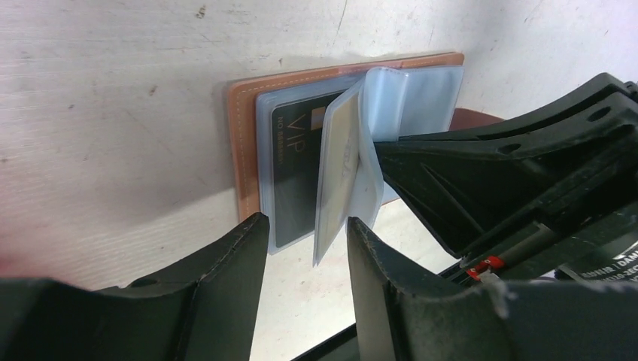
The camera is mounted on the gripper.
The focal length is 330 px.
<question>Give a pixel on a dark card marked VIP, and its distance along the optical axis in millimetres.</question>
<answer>(290, 169), 172 millimeters</answer>
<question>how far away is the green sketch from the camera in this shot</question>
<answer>I can't find the green sketch in this picture.</answer>
